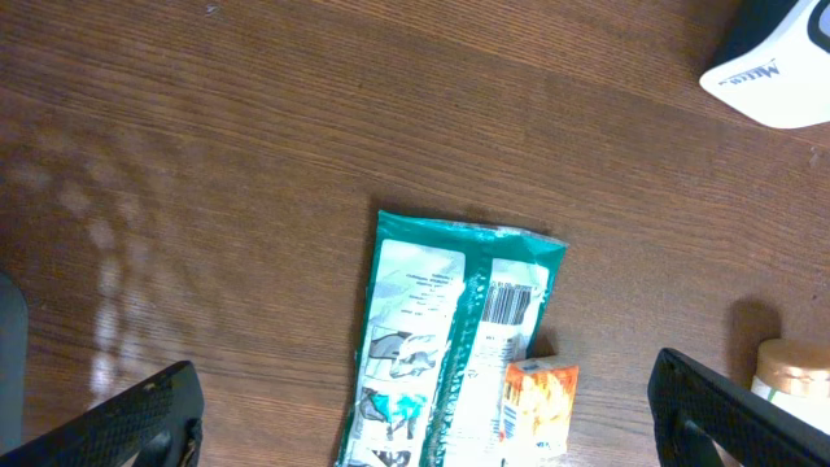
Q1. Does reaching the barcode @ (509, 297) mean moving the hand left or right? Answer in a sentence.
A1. Compared with the jaws, the barcode @ (509, 297) is off to the right.

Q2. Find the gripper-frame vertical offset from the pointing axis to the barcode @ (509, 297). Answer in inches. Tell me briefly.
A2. Go 4.1 inches down.

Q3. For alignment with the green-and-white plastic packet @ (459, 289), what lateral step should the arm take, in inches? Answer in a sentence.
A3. Seen from the wrist camera, the green-and-white plastic packet @ (459, 289) is offset from the fingertips by 1.2 inches right.

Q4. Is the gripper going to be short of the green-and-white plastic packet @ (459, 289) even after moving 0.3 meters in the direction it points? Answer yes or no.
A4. No

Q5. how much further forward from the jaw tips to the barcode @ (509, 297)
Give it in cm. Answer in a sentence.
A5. The approach depth from the fingertips to the barcode @ (509, 297) is about 18.7 centimeters.

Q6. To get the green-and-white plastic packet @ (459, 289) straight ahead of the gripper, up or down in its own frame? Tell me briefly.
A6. Move the gripper down.

